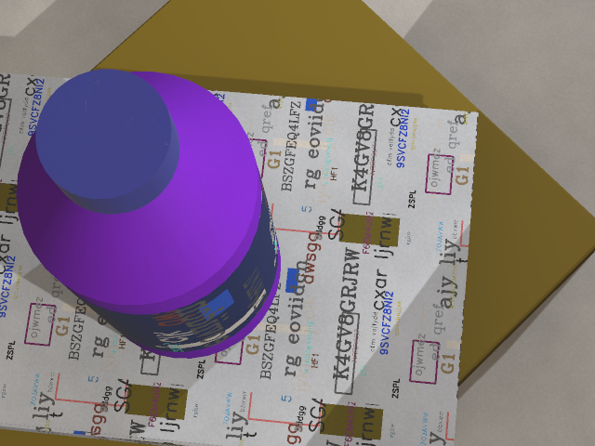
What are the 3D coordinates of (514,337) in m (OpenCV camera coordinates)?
(0.078, 0.041, 0.444)

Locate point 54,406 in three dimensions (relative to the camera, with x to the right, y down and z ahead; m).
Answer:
(-0.077, 0.059, 0.393)

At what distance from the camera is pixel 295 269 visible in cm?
40.0

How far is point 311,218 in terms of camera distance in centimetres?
40.4

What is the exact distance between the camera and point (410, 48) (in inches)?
17.15

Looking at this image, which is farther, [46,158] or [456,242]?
[456,242]

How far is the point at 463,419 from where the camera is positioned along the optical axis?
43.8 cm

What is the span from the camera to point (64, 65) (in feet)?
1.569

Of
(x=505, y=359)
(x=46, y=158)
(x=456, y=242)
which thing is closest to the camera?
(x=46, y=158)

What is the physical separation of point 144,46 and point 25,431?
14.0cm

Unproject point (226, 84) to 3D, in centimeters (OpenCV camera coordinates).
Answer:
(-2.5, -4.9, 43.6)

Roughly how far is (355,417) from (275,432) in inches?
1.01

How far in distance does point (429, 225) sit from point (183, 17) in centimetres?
12.0

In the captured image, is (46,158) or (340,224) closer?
(46,158)

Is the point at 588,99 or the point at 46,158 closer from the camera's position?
the point at 46,158

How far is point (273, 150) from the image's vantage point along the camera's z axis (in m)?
0.411

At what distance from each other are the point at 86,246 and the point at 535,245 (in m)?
0.180

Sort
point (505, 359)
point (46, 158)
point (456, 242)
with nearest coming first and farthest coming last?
1. point (46, 158)
2. point (456, 242)
3. point (505, 359)

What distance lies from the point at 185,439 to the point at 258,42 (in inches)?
5.64

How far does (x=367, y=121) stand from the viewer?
0.412 metres

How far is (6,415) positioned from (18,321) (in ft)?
0.100

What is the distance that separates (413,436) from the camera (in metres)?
0.385

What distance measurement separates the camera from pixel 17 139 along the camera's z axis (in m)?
0.416
